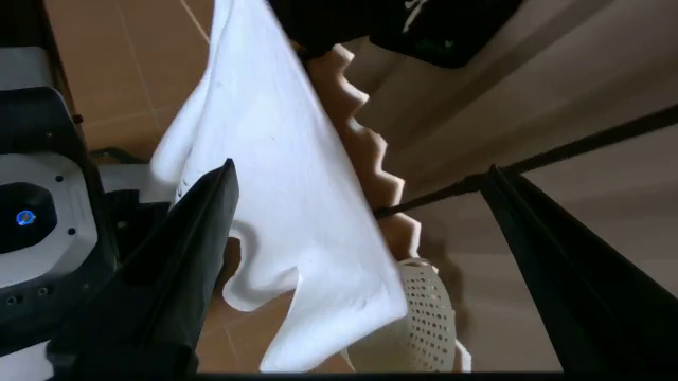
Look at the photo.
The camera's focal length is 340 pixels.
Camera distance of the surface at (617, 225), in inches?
25.2
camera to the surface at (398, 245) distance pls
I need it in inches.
54.4
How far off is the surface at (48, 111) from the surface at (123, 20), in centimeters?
111.7
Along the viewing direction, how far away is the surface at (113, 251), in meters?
0.387
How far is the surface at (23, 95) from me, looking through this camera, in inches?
14.2
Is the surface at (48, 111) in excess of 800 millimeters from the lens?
no
